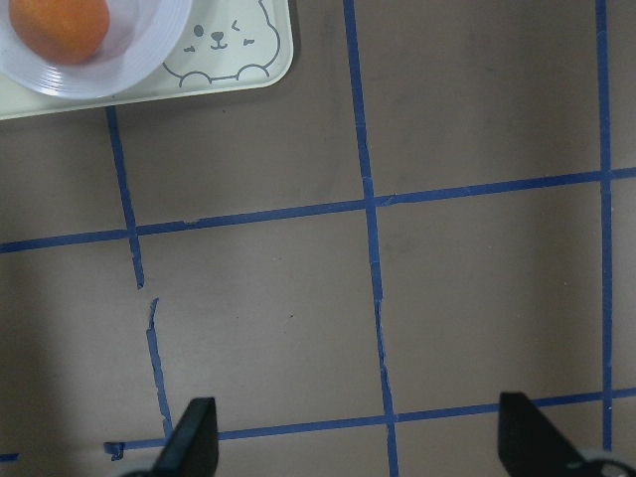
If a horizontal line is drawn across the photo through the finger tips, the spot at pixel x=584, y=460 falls below it.
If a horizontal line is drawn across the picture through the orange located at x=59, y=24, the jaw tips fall below it.
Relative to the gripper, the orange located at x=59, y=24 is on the left.
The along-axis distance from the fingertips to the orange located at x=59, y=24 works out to 9.8 in.
